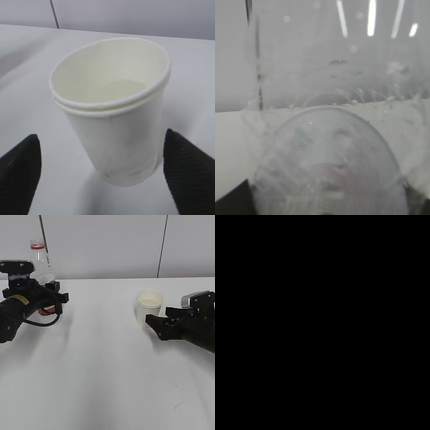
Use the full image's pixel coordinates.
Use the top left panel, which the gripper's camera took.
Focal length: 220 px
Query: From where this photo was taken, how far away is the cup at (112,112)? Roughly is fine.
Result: approx. 5 in
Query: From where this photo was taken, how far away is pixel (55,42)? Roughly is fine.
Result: approx. 17 in
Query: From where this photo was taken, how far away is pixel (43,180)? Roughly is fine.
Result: approx. 7 in
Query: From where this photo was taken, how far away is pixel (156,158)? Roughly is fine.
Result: approx. 7 in
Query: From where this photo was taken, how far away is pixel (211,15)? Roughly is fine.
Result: approx. 13 in
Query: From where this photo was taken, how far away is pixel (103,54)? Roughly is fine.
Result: approx. 7 in
